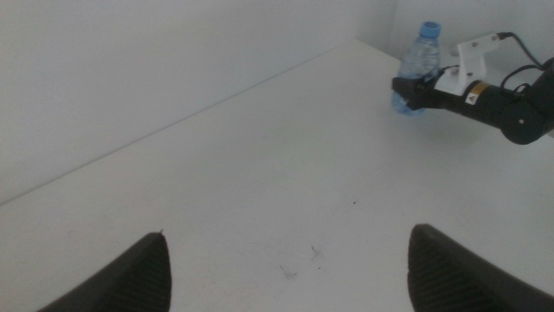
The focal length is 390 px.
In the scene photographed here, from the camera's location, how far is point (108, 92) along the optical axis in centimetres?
60.1

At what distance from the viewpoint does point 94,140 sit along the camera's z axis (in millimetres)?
636

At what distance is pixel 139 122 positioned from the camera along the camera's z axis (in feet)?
2.207

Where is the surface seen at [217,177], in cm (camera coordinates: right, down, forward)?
(-9.9, 3.1, 61.3)

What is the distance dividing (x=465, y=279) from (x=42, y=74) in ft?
1.905

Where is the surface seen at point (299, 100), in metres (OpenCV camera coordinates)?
(0.035, -0.107, 0.728)

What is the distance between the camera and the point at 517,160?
0.603m

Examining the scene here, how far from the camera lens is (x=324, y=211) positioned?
0.557 metres

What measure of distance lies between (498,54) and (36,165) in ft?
2.884

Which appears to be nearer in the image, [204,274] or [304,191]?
[204,274]

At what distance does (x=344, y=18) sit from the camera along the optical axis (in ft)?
2.815

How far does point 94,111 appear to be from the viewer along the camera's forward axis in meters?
0.605

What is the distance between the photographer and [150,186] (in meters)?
0.608

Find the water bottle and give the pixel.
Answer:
(417,62)

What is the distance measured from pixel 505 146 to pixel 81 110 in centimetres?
65.7

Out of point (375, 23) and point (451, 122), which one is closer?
point (451, 122)

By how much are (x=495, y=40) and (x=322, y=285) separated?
0.425 m

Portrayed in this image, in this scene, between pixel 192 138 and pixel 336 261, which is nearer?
pixel 336 261
